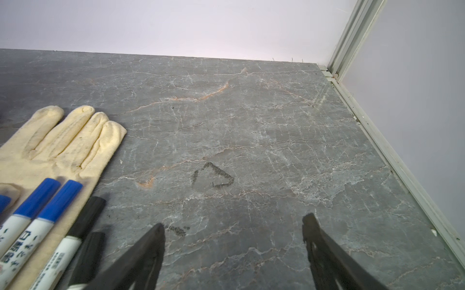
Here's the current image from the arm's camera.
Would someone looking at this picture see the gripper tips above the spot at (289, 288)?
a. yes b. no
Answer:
a
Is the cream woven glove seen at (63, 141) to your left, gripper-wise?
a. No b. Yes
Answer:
b
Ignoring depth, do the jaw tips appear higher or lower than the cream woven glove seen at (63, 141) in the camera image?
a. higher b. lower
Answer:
b
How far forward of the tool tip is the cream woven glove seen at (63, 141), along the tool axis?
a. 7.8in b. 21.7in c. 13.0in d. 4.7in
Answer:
d
